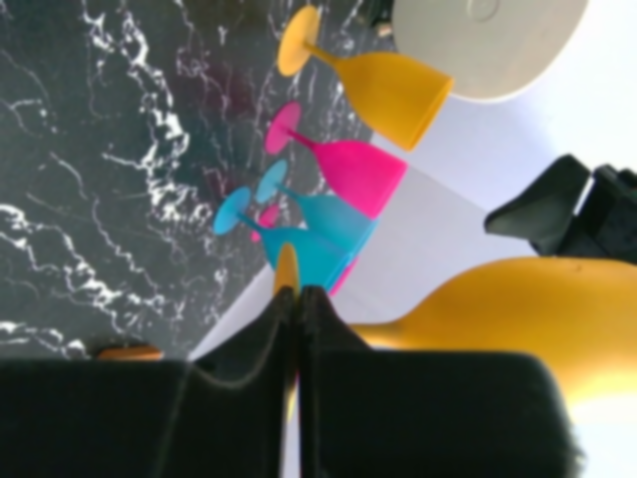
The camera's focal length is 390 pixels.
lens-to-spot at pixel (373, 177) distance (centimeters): 45.2
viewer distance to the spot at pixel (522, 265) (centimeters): 17.6
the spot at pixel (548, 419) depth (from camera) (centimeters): 3.1
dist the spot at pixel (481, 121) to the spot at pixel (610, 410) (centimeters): 80.4
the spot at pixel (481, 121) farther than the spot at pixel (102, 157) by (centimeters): 56.8
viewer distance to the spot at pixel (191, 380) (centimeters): 3.2
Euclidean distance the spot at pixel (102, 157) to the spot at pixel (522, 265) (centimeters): 27.7
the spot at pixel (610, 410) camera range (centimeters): 15.2
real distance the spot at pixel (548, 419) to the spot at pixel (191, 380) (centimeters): 2.9
